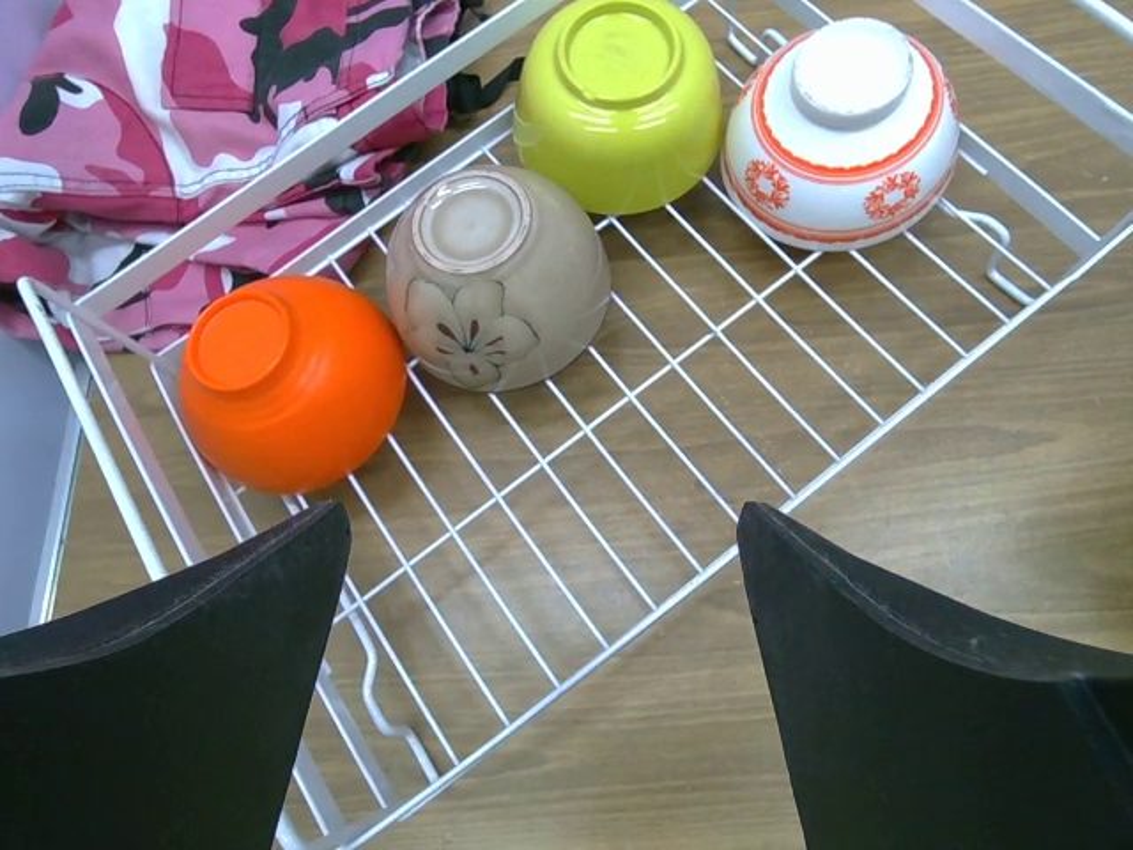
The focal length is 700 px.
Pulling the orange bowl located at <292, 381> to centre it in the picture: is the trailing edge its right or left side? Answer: Left.
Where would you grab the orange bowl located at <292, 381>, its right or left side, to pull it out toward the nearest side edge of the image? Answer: Left.
